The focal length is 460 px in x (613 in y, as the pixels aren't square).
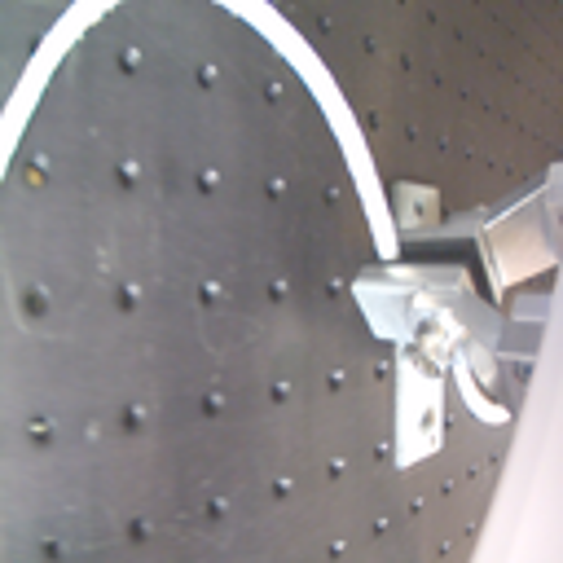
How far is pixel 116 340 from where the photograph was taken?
11.7 centimetres

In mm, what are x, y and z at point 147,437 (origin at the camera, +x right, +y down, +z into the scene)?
(-36, 33, 121)

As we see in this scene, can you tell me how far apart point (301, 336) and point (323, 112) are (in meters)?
0.061

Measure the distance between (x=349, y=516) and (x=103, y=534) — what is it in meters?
0.094

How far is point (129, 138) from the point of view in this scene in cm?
12.0

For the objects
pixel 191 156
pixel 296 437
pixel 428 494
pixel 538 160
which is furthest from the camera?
pixel 538 160

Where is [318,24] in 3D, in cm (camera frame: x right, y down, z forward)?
(1.6, -7.2, 16.4)

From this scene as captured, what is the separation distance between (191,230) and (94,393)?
0.144 feet

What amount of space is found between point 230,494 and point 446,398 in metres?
0.116

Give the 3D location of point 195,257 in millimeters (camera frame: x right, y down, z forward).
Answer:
(-24, -5, 131)

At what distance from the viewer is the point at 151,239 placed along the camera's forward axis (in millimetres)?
123

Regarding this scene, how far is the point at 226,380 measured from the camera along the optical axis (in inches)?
5.38

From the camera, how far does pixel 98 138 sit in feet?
0.376

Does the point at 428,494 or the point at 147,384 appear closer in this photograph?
the point at 147,384

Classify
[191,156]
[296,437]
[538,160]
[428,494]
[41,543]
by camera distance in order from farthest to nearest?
[538,160]
[428,494]
[296,437]
[191,156]
[41,543]

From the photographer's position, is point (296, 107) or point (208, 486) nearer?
point (208, 486)

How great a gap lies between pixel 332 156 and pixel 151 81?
0.069 metres

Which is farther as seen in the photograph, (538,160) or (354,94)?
(538,160)

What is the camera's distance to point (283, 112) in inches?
5.94

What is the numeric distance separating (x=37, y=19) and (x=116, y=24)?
22 mm

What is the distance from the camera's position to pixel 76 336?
11.1cm

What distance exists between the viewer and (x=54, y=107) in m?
0.107

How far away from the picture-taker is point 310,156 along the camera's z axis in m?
0.157
